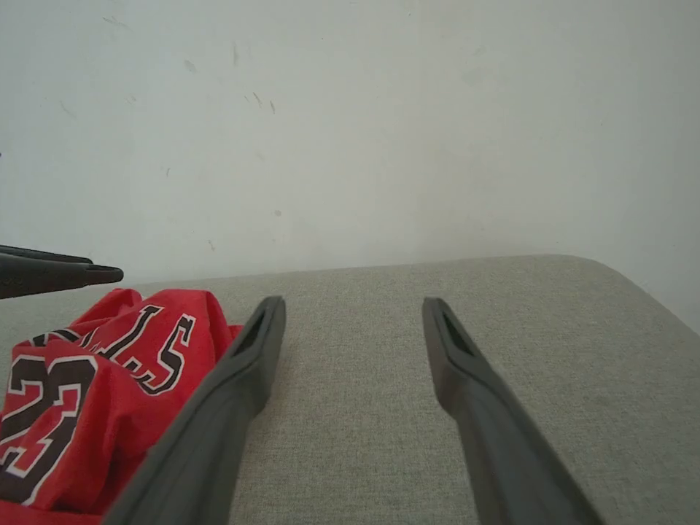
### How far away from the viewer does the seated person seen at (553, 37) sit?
I don't see a seated person.

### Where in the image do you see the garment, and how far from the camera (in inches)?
(80, 378), 7.7 inches

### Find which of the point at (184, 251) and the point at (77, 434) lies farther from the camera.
the point at (184, 251)

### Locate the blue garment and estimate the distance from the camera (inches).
The camera can't see the blue garment from here.

